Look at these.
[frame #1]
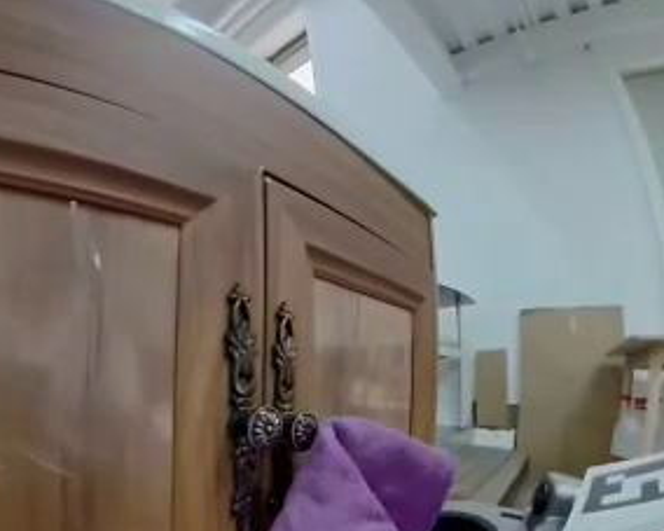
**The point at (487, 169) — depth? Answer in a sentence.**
The camera is 102.9 inches from the point at (487, 169).

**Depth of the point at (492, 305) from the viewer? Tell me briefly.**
92.3 inches or so.

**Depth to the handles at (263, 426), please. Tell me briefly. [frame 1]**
Roughly 6.0 inches from the viewpoint.

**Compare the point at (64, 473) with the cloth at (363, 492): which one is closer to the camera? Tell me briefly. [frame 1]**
Looks like the point at (64, 473).

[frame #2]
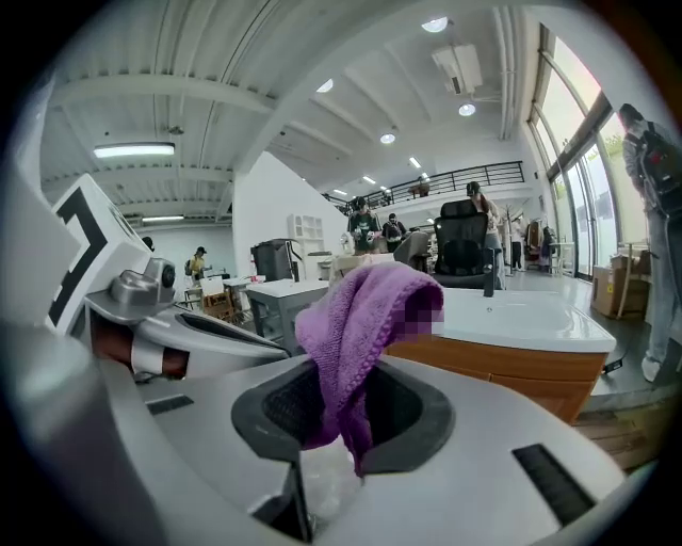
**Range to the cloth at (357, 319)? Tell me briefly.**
3.6 inches or so.

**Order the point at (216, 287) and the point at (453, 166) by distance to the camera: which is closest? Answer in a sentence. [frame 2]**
The closer one is the point at (216, 287).

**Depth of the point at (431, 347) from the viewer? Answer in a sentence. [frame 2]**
It's 13.8 inches away.

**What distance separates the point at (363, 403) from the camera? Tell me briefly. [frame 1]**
11.2 inches, roughly.

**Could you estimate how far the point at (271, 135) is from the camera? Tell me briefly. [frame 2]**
About 65.4 inches from the camera.

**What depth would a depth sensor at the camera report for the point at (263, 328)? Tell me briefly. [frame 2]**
About 55.4 inches from the camera.

